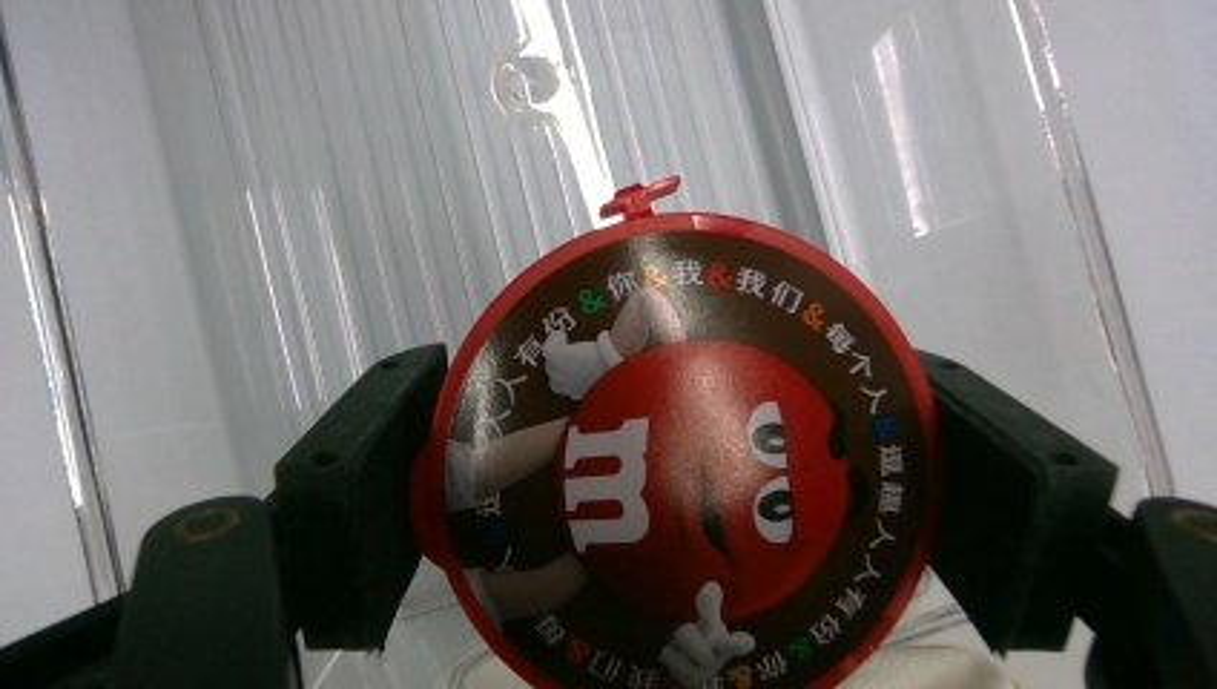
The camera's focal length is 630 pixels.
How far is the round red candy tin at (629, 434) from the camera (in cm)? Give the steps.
Actual span ≈ 5.5 cm
Opposite edges: (431, 434), (931, 434)
Span in the image = 931 - 431 = 500 px
Depth = focal length · actual span / span in the image = 630 · 5.5 / 500 = 6.9 cm
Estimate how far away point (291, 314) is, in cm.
15.7
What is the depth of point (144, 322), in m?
0.153
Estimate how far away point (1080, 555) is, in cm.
6.2
